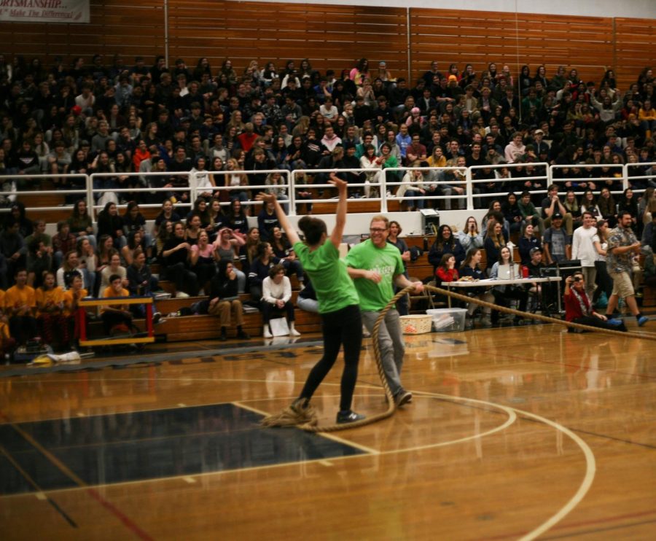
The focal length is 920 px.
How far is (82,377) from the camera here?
11531 mm

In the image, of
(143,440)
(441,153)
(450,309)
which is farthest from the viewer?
(441,153)

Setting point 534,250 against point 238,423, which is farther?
point 534,250

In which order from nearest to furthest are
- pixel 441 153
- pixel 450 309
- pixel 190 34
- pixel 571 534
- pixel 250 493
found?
1. pixel 571 534
2. pixel 250 493
3. pixel 450 309
4. pixel 441 153
5. pixel 190 34

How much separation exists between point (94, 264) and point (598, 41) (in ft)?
60.7

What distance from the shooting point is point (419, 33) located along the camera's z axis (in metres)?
25.8

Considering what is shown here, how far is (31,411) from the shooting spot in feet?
30.0

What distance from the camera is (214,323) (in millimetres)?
15250

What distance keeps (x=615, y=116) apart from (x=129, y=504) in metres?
20.8

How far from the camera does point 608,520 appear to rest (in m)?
5.12

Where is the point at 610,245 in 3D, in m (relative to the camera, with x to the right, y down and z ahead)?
(4.68, -0.42, 15.23)

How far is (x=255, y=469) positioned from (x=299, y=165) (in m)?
12.4

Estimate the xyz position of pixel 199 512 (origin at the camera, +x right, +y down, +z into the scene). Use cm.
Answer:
(-77, 145, 551)

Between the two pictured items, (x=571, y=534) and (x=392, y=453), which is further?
(x=392, y=453)

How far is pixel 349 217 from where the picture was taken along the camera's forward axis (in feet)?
59.0

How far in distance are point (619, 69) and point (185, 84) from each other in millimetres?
14281

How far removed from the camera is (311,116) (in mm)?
20344

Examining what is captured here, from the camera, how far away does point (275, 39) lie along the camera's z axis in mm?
24219

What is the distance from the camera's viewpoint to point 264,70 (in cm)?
2175

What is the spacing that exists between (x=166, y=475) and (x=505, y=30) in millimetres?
22647

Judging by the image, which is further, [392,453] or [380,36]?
[380,36]

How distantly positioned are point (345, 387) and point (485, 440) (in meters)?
1.27

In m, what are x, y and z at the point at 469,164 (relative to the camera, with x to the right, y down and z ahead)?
(3.09, -2.31, 20.06)
